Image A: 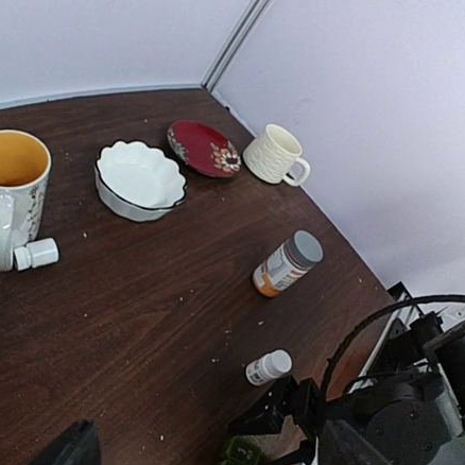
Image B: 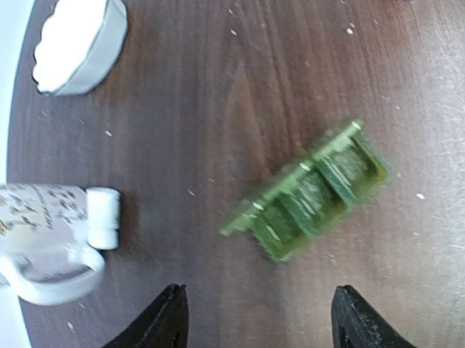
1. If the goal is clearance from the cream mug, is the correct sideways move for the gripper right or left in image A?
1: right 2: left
1
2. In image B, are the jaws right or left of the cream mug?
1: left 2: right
2
